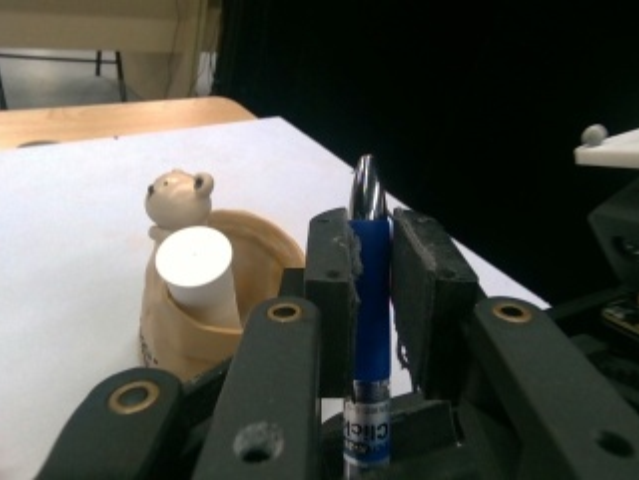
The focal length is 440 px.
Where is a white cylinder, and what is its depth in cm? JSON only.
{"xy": [194, 255], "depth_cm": 15.5}
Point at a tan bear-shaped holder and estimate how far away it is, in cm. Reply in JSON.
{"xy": [186, 345], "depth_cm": 16.2}
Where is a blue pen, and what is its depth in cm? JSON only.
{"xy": [364, 405], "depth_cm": 8.8}
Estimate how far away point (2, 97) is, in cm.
158.6
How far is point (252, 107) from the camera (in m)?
1.385
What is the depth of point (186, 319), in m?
0.156
